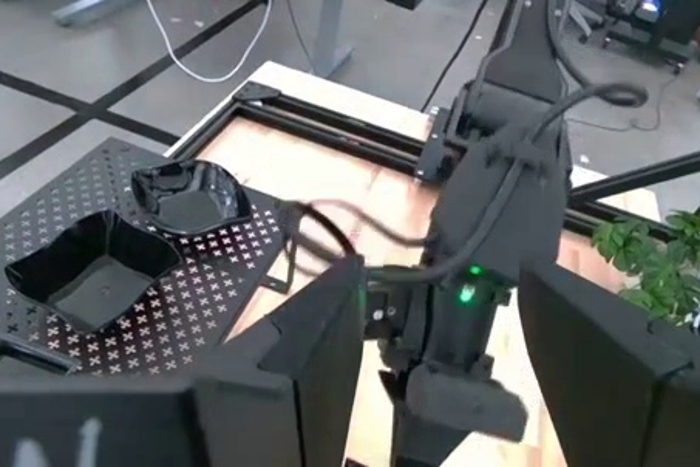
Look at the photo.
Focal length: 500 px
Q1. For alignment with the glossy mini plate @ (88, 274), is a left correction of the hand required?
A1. yes

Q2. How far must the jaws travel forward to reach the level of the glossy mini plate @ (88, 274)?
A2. About 244 mm.

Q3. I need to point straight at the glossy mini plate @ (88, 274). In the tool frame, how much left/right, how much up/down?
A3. 253 mm to the left, then 136 mm down.

